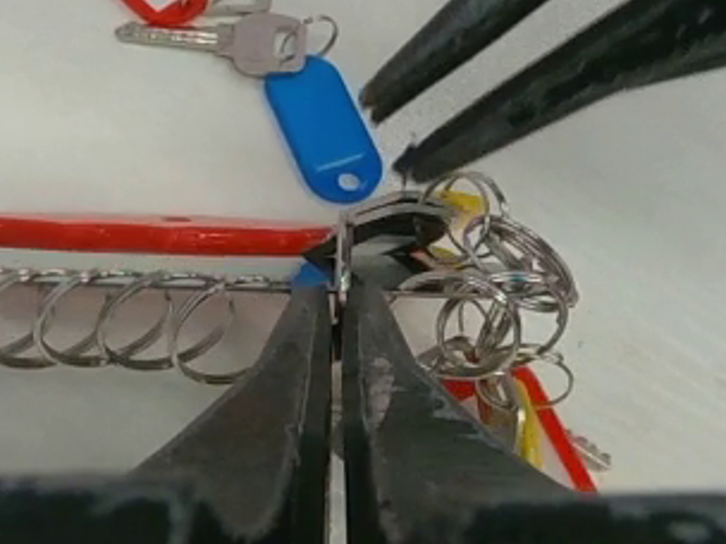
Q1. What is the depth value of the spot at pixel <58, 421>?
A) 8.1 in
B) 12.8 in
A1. A)

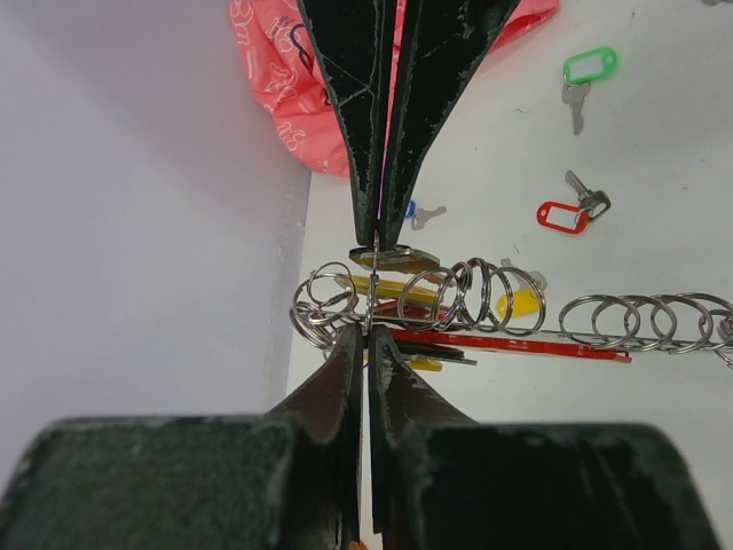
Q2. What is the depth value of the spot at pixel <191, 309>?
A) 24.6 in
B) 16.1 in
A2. A)

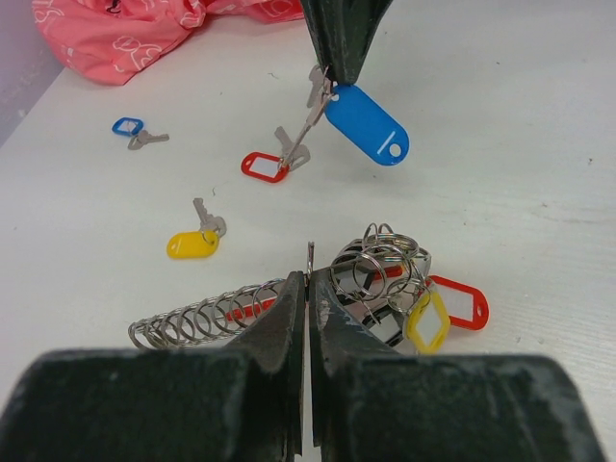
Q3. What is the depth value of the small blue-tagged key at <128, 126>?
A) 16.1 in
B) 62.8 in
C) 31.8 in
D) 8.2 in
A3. A)

